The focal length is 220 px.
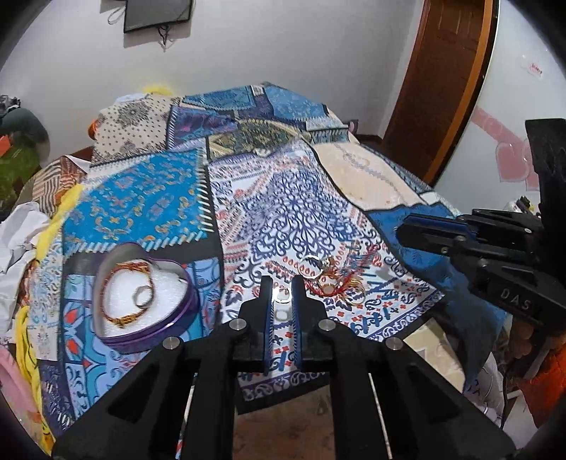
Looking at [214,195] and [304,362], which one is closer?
[304,362]

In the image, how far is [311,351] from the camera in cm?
6.9

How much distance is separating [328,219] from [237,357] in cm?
17.1

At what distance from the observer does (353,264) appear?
0.18 meters

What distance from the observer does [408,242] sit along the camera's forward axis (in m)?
0.14

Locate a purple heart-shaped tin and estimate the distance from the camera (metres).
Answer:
(145, 301), 0.146 metres

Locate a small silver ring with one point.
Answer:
[283,294]

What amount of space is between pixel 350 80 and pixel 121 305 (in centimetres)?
198.5

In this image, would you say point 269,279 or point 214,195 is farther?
point 214,195

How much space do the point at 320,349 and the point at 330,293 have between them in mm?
95

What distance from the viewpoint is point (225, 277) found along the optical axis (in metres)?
0.18

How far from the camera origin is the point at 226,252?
21.1 centimetres

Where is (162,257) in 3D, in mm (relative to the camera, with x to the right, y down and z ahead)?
(-129, 32, 205)

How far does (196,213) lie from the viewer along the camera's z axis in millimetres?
248

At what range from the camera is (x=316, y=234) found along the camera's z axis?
0.648 ft

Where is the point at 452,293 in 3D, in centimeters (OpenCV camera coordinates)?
(14.5, 5.6, 13.9)

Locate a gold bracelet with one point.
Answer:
[123, 283]

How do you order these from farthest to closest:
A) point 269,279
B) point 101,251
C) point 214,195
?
point 214,195 → point 101,251 → point 269,279

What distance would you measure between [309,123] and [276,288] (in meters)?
0.57

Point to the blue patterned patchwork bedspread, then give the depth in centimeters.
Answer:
[283, 212], 20.7 centimeters

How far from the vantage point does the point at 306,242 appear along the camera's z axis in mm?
192
